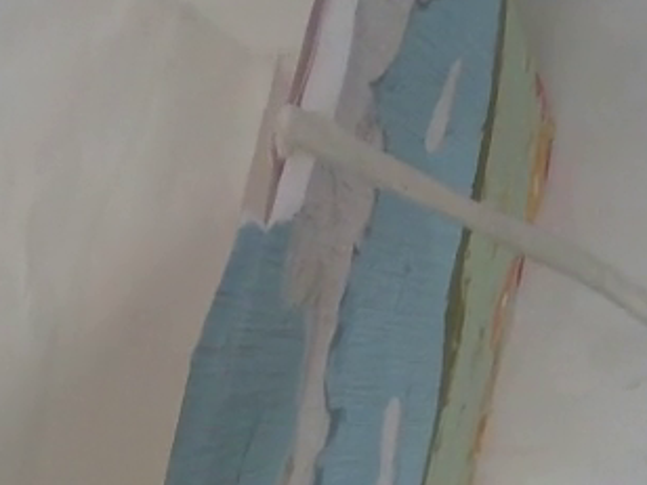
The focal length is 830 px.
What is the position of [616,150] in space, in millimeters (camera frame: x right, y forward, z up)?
(114, 345, 36)

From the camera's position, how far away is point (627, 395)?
33.1cm

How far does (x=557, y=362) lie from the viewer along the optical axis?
341 mm

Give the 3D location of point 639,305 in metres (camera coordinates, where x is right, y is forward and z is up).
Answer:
(0.121, 0.334, -0.025)

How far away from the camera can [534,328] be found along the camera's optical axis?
34.5 centimetres

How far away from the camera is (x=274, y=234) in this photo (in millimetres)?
99

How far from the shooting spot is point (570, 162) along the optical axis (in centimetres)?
35.0

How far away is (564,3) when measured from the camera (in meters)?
0.359

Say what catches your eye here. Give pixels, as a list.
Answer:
- white paper bag (11, 290)

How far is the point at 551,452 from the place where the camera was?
0.337m

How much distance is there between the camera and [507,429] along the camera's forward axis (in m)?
0.343
